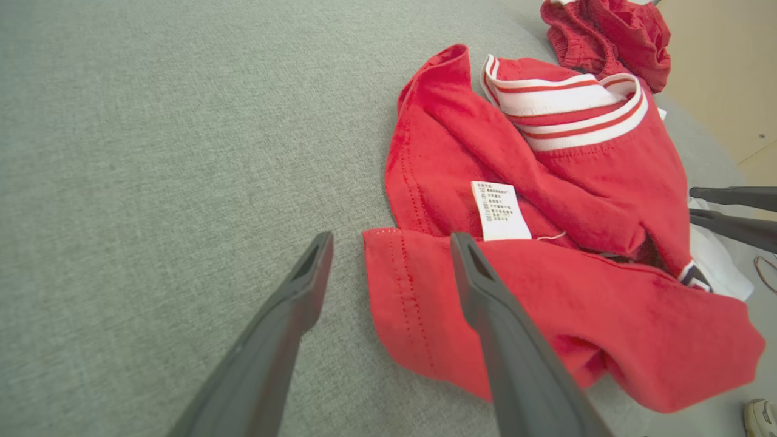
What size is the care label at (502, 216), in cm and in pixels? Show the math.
True size ≈ 2.7 cm
Endpoints: (495, 183), (507, 239)
Apparent size = sqrt((507 - 495)^2 + (239 - 183)^2) = 57 px
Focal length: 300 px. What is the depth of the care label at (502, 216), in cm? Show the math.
Depth = focal length * true size / apparent size = 300 * 2.7 / 57 = 14.2 cm
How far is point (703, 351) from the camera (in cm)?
12.2
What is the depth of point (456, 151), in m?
0.169
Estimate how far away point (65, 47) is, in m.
0.149
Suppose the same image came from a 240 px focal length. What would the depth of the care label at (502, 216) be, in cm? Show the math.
Depth = focal length * true size / apparent size = 240 * 2.7 / 57 = 11.4 cm
